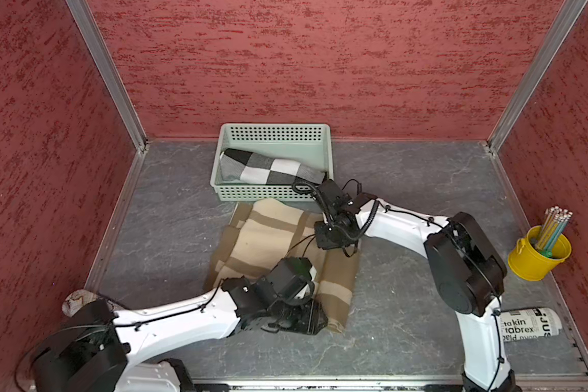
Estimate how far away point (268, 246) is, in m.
0.97
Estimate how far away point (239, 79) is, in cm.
107.5
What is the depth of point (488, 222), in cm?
104.6
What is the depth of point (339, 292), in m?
0.88
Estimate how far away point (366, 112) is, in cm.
117.9
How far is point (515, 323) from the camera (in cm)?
83.5
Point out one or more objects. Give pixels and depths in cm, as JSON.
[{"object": "bundle of coloured pencils", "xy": [557, 218], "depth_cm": 84.1}]
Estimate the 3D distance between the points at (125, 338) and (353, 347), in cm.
54.1
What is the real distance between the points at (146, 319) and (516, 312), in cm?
79.3
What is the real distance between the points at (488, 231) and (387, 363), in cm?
47.1
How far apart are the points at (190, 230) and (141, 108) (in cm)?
44.6
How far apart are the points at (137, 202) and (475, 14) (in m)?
1.05
